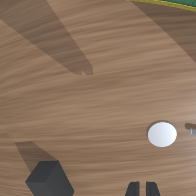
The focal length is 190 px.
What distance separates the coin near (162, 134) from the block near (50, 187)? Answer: About 12.1cm
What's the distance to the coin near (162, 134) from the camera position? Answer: About 15.5cm
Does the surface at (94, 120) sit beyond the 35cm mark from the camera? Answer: No
